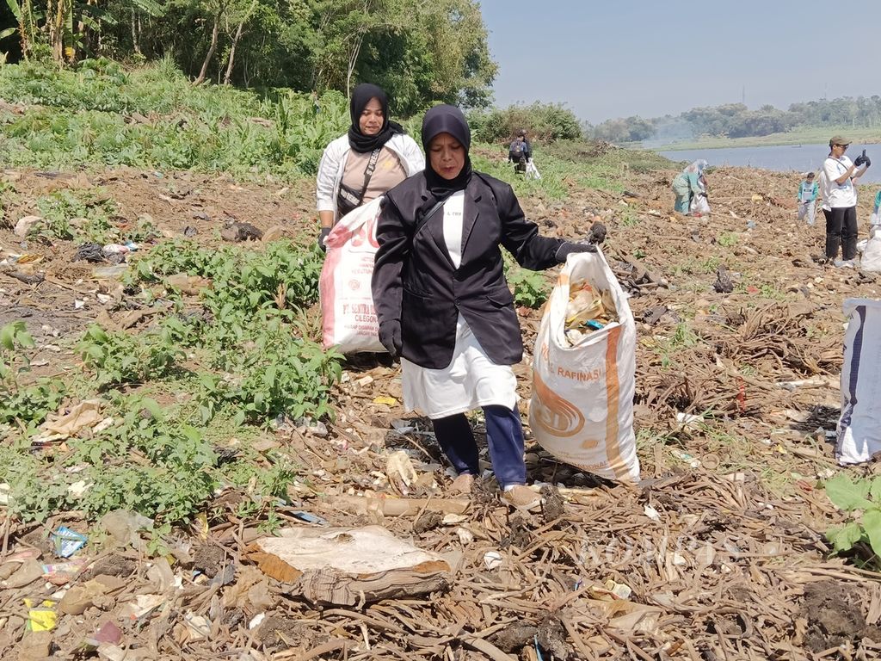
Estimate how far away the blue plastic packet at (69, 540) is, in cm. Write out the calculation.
Endpoints: (51, 538), (87, 538)
Physical span ≈ 13.3 cm
Span in the image = 87 - 51 = 36 px
Focal length ≈ 750 px
Depth = focal length · physical span / span in the image = 750 · 13.3 / 36 = 277.1 cm
